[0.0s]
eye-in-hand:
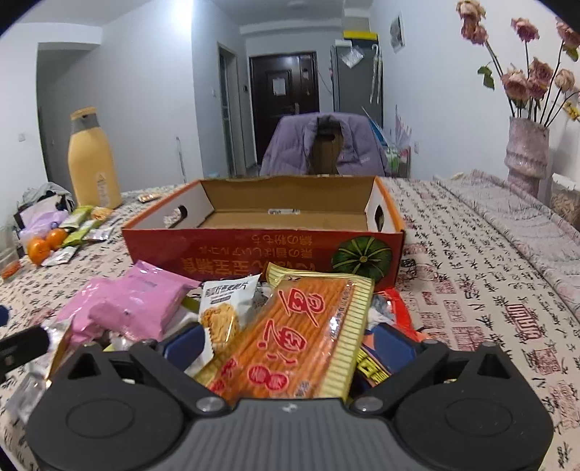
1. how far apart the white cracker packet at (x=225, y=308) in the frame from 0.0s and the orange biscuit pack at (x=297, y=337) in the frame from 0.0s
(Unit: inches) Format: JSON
{"value_in": 2.5}
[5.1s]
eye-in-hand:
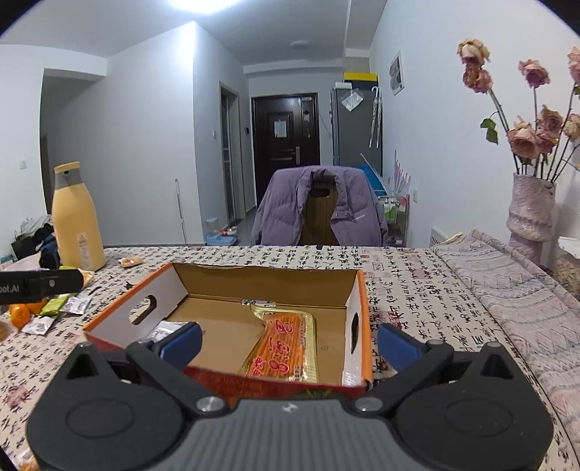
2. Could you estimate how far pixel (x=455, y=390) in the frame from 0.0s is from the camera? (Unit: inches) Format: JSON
{"value_in": 2.1}
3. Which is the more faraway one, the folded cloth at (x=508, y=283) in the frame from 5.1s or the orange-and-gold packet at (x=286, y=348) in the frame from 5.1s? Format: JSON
{"value": "folded cloth"}
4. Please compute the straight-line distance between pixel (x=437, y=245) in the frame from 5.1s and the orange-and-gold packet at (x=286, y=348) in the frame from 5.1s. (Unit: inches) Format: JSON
{"value_in": 23.2}
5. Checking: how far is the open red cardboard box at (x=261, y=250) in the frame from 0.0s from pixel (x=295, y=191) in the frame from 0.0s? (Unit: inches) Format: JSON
{"value_in": 8.8}
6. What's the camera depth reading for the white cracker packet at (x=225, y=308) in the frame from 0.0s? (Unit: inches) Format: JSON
{"value_in": 8.0}
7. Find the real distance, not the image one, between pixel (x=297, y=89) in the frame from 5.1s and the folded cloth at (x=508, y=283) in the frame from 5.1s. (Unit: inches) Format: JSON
{"value_in": 184.2}
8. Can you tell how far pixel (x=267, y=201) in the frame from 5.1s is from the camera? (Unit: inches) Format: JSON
{"value_in": 49.4}
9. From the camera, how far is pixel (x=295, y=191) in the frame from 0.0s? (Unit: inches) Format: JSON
{"value_in": 18.1}
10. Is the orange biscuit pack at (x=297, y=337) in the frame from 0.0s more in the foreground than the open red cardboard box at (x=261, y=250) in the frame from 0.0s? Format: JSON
{"value": true}
